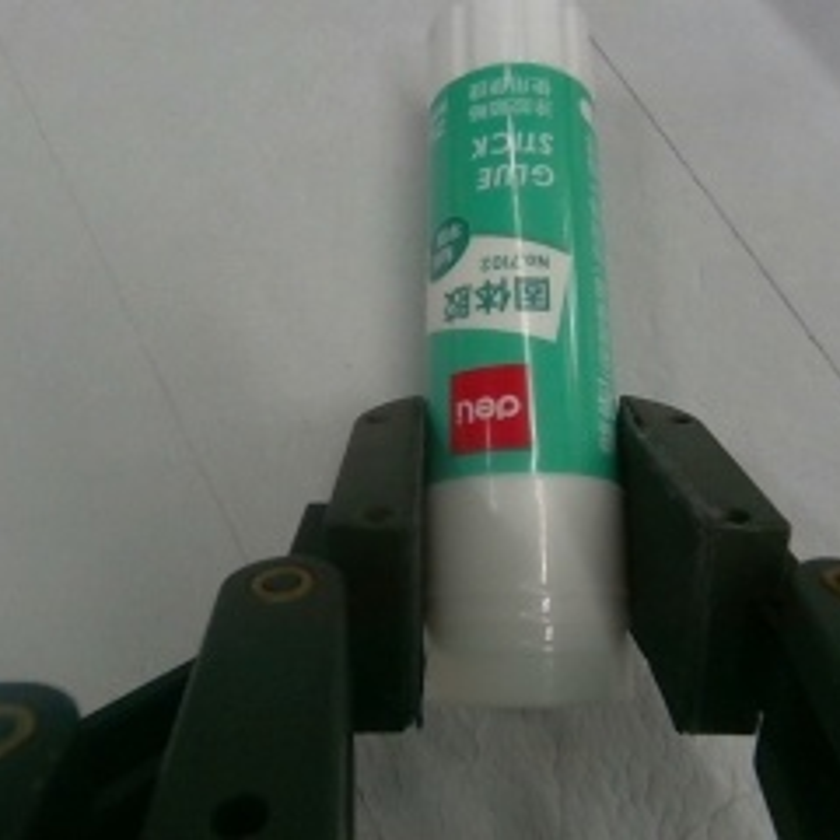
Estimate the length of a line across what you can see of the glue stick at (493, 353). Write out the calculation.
True span ≈ 2.0 cm
Edges: (428, 353), (607, 353)
Span in the image = 607 - 428 = 179 px
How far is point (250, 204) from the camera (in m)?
0.126
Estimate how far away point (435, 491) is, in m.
0.080
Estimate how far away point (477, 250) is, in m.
0.084
